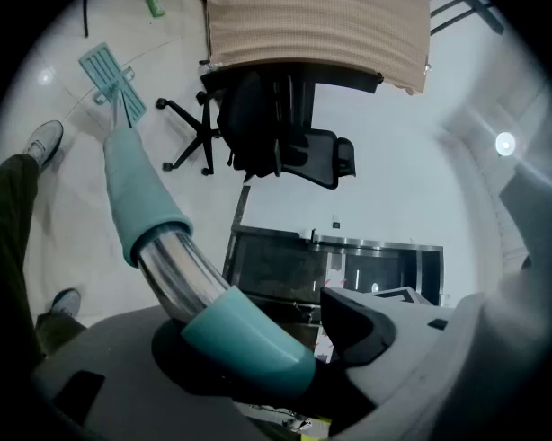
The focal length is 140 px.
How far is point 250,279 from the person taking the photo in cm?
166.8

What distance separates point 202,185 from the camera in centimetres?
105.0

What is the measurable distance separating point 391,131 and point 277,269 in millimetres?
3162

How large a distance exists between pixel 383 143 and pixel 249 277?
3.019m

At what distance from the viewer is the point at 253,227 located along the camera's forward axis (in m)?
1.680

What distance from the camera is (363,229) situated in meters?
1.533

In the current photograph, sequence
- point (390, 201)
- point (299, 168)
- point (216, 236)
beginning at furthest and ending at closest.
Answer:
point (390, 201) > point (216, 236) > point (299, 168)

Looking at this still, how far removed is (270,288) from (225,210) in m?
1.114

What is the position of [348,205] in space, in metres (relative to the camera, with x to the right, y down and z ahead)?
(0.938, -0.200, 1.624)

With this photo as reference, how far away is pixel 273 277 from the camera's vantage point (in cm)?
165.4

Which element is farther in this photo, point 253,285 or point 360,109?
point 360,109

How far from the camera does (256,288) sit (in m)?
1.635

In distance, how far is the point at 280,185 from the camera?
178.0 centimetres

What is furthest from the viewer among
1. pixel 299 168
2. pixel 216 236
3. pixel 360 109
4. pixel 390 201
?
pixel 360 109

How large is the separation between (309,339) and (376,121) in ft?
12.424

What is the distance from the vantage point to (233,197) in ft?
5.368

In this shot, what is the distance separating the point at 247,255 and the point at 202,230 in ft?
2.531

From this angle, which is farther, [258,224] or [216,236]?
[258,224]

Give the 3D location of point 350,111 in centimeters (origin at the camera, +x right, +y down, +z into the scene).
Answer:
(139.0, -207.9, 196.5)

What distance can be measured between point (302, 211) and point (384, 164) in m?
1.559

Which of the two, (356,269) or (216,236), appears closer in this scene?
(216,236)

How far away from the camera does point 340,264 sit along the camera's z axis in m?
1.614

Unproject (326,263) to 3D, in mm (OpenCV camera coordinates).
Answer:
(652, 558, 1634)
